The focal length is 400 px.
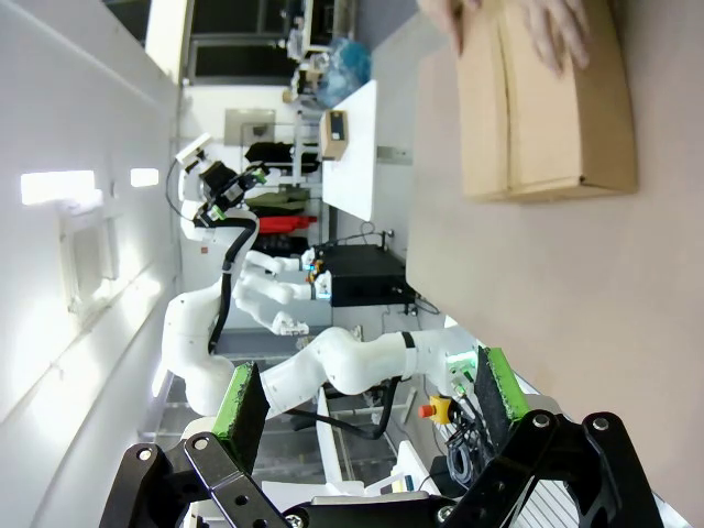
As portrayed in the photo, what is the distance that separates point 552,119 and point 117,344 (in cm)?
357.8

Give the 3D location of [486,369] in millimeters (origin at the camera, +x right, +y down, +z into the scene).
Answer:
(48, 35, 137)

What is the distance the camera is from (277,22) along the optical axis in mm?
4864

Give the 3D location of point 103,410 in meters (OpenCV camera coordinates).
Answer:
(-1.978, 1.111, 2.652)

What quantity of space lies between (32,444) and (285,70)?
5229mm

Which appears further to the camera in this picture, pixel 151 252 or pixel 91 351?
pixel 151 252

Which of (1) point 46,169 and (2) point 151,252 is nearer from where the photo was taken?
(1) point 46,169

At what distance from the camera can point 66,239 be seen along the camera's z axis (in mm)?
2290

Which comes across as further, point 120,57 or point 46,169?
point 120,57

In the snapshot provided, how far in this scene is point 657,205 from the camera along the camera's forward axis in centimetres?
35.0

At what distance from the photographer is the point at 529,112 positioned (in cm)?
42.3

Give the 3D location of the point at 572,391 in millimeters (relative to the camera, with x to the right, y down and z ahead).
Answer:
(308, 168, 490)

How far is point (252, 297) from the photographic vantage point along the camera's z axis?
2.887 meters

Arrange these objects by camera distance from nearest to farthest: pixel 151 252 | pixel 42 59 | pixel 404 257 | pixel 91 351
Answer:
pixel 42 59 < pixel 91 351 < pixel 404 257 < pixel 151 252

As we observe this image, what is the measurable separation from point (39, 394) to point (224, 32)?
16.491 feet

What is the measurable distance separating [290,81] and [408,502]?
5.821 meters

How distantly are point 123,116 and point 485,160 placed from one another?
3.849 meters

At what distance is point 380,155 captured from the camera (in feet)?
5.677

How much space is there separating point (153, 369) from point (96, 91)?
2.887 meters

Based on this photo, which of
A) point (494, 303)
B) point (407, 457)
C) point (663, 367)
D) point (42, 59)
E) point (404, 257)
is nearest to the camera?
point (663, 367)

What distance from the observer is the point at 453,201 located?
834 millimetres

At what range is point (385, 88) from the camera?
11.377 ft

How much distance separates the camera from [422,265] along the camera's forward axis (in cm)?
99.7
